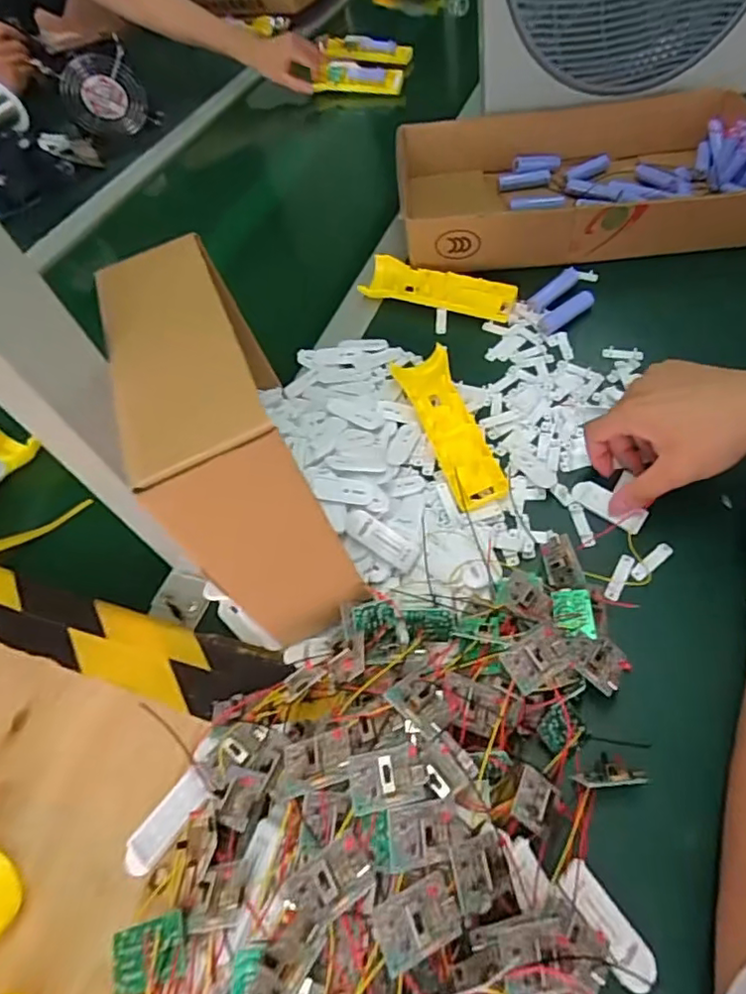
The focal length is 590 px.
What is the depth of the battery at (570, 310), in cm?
60.1
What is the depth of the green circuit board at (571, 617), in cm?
39.7
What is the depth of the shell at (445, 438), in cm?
50.5
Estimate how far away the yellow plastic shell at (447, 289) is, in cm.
63.0
